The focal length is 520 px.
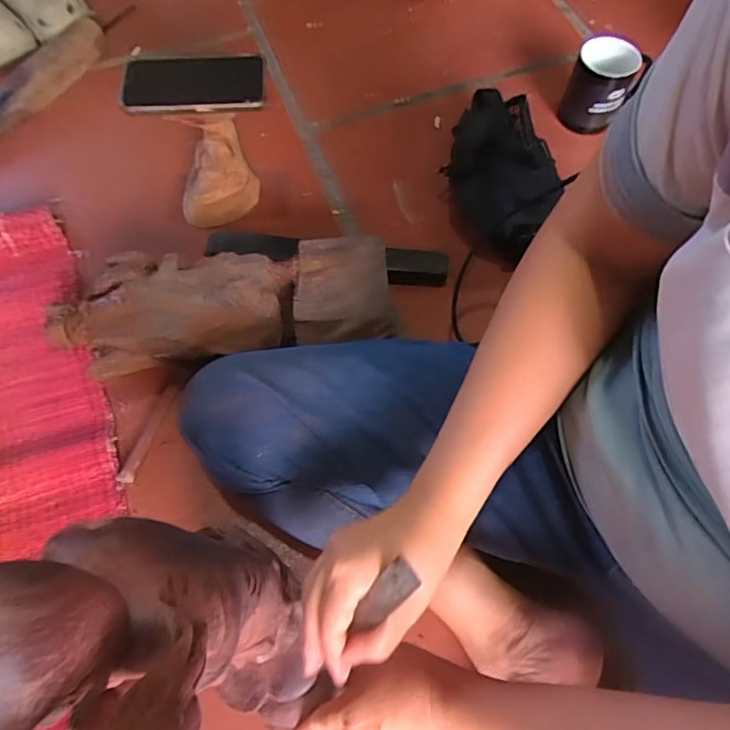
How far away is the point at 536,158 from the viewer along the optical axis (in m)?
0.622

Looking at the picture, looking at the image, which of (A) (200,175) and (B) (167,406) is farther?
(A) (200,175)

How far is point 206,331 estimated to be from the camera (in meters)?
0.533

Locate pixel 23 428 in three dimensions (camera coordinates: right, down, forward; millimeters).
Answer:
(-376, 70, 570)

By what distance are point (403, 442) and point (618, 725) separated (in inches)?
8.77

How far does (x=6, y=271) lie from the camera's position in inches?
25.36

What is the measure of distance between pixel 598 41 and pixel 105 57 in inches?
27.78

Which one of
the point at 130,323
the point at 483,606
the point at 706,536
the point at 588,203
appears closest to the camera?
the point at 706,536

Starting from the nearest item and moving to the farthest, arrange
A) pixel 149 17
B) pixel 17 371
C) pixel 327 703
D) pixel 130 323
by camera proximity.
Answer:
pixel 327 703 < pixel 130 323 < pixel 17 371 < pixel 149 17

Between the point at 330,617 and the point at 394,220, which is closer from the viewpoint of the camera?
the point at 330,617

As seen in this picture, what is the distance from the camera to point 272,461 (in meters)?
0.431

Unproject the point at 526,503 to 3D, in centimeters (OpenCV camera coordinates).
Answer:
(12.3, 10.5, 39.2)

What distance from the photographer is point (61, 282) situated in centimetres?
63.7

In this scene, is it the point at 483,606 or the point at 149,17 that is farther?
the point at 149,17

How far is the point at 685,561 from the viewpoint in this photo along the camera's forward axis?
0.891 ft

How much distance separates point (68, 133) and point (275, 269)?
465 millimetres

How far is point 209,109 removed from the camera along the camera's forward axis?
531 millimetres

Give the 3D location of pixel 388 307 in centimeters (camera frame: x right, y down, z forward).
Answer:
(2.5, -6.0, 53.8)

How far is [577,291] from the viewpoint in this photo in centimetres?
31.1

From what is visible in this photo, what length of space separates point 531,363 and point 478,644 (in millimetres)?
282

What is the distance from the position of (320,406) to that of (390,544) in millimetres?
139

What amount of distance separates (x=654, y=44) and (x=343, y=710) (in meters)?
1.254

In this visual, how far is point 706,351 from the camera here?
0.692 feet
